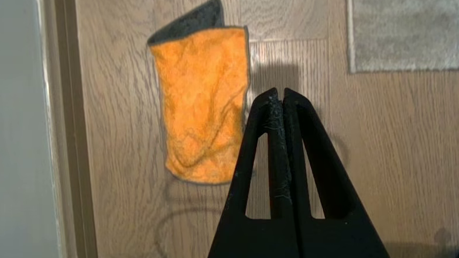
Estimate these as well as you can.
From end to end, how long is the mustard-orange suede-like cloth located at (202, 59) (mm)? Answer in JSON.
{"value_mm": 223}

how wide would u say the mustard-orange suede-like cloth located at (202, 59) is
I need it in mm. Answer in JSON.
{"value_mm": 117}

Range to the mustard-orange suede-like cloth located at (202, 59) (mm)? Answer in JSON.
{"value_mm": 549}

